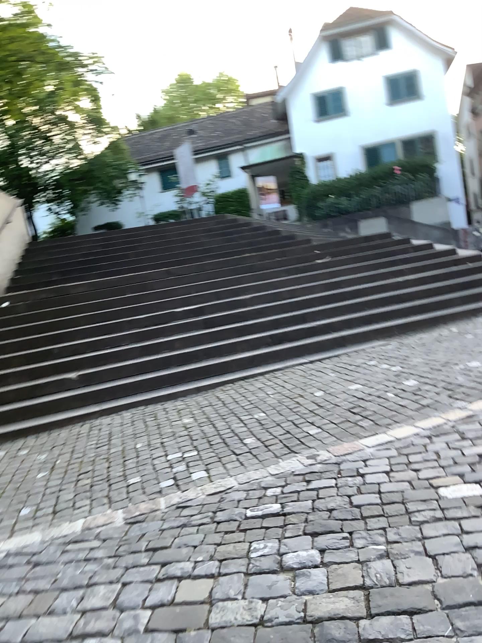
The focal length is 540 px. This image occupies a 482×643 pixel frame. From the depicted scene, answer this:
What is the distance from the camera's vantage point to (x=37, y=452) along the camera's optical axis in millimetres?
4605

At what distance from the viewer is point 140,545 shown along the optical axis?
8.94 ft

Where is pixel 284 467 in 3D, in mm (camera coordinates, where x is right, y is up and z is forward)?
(275, -957, 3357)

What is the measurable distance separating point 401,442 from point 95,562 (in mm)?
1932

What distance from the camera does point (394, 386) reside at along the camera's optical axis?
4547 mm

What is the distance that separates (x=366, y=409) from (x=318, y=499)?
1459 millimetres

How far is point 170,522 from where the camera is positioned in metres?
2.91

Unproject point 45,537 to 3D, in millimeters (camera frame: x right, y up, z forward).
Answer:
(-1106, -1267, 3043)

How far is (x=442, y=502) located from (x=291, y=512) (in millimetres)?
735

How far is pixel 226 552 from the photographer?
248 cm

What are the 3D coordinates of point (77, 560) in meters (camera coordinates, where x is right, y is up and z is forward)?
(-0.82, -1.24, 2.71)

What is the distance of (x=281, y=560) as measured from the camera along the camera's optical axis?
232cm

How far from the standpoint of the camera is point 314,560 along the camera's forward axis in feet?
7.45

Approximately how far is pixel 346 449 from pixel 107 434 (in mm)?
2232

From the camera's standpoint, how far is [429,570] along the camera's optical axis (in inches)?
80.5

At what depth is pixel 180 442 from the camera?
165 inches
